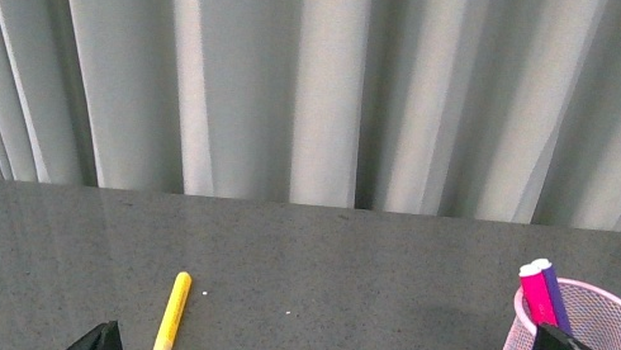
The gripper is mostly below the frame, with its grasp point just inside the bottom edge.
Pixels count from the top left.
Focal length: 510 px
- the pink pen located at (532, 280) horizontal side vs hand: Right.
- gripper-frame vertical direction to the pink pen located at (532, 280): Down.
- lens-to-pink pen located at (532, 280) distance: 0.334 m.
